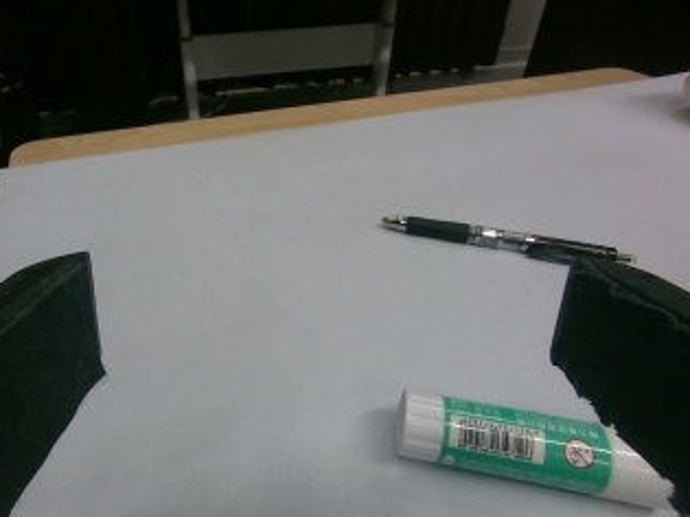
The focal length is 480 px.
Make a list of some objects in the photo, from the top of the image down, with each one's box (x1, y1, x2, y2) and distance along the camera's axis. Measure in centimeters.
black pen: [381, 215, 635, 263], 29.0 cm
green and white glue stick: [396, 392, 672, 508], 16.8 cm

